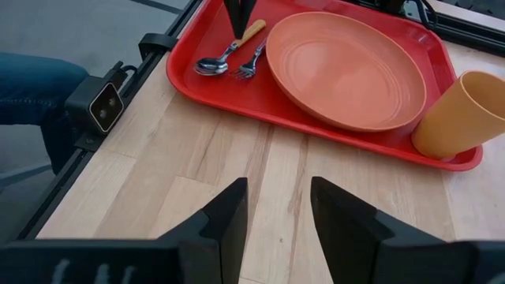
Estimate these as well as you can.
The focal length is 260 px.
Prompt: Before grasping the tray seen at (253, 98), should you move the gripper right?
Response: no

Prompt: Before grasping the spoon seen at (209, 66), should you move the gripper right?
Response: no

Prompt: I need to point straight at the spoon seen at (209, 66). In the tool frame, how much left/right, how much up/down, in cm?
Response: left 7.0 centimeters, up 3.1 centimeters

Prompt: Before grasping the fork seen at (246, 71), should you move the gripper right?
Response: no

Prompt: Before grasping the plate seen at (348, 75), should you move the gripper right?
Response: yes

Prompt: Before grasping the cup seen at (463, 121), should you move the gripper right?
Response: yes

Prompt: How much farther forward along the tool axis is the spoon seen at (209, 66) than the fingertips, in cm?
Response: about 26.2 centimeters

